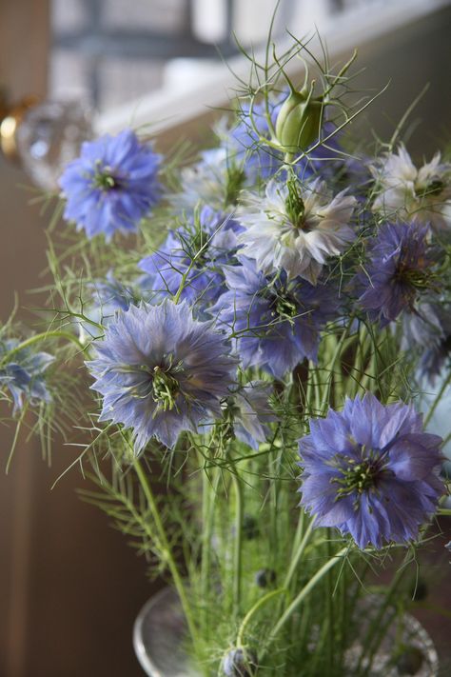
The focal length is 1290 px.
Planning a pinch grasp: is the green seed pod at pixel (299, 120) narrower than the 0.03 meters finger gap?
yes
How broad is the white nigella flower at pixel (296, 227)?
I'd put it at 0.034 meters.
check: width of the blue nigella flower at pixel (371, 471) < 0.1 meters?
yes
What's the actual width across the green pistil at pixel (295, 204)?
0.006 meters or so.
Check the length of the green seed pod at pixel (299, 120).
It measures roughly 0.023 meters.
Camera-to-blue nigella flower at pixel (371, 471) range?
I'd say 0.373 meters.
